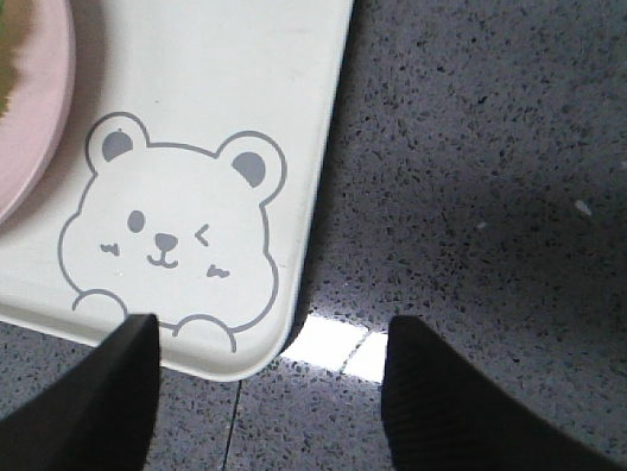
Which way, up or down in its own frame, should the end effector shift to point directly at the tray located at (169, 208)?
down

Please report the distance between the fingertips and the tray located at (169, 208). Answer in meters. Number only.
0.173

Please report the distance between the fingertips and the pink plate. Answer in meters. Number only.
0.241

